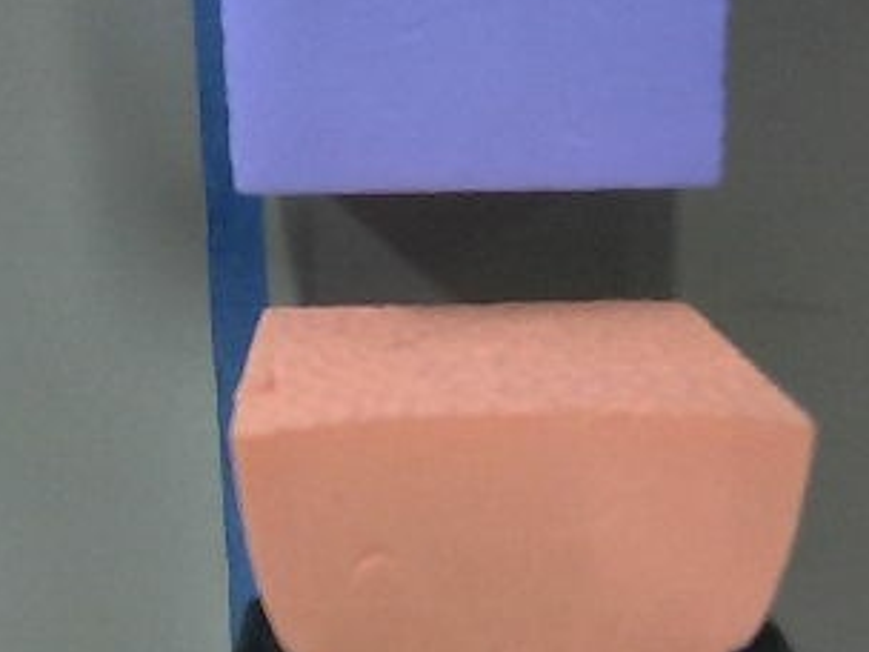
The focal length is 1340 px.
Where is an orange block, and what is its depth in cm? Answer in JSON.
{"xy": [518, 513], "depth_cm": 13.5}
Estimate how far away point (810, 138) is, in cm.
22.5
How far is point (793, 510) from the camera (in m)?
0.136
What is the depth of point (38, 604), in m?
0.245
